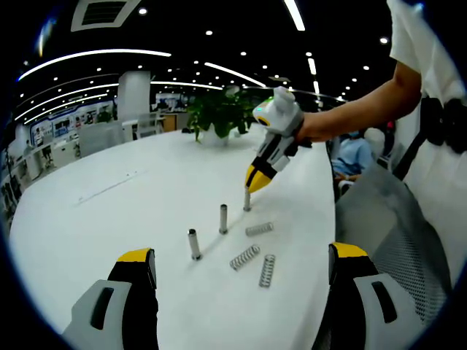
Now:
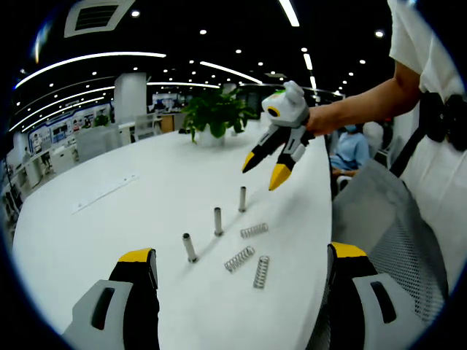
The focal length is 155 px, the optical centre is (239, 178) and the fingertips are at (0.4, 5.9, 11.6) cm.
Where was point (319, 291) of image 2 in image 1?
[322, 292]
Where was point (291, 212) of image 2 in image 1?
[296, 212]
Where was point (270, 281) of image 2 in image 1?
[275, 280]
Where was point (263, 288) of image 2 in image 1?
[269, 287]
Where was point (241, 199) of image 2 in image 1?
[246, 198]
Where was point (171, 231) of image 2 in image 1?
[174, 228]
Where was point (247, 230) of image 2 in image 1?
[252, 228]
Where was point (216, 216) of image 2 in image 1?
[222, 213]
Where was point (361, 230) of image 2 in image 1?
[363, 233]
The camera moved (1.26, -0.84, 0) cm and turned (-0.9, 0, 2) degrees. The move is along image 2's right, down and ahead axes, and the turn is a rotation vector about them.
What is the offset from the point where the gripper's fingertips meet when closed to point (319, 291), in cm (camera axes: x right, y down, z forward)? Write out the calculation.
Same point in image 1: (322, 292)
Lens distortion: too large to triangulate
Estimated depth ≈ 16.1 cm
Right of the camera ≈ 11.9 cm
Down from the camera ≈ 16.9 cm
Offset = (right, down, depth) − fingertips = (11.9, 16.9, 16.1) − (0.4, 5.9, 11.6) = (11.5, 11.0, 4.5) cm
Between the fingers? no
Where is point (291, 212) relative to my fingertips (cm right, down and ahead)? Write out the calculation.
Same point in image 1: (296, 212)
Lens distortion: small
With the camera's turn undone = (296, 212) rotated by (0.9, 0, -2) degrees = (297, 207)
Disparity in x = 297 − 291 = 6 px, too small to triangulate
Estimated depth ≈ 33.3 cm
Right of the camera ≈ 11.9 cm
Down from the camera ≈ 7.9 cm
Offset = (right, down, depth) − fingertips = (11.9, 7.9, 33.3) − (0.4, 5.9, 11.6) = (11.5, 2.0, 21.7) cm
Between the fingers? no
